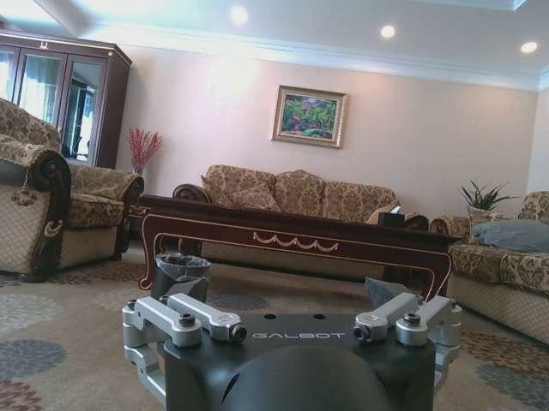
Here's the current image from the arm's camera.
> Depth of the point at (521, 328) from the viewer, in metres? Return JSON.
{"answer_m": 1.781}
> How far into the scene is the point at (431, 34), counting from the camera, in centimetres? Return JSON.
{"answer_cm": 341.1}
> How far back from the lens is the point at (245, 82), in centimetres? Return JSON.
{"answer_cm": 393.2}
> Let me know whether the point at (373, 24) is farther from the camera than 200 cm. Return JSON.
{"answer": true}
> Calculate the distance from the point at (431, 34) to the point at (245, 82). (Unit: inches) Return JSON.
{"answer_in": 80.0}
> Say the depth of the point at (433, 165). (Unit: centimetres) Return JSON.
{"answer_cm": 385.2}
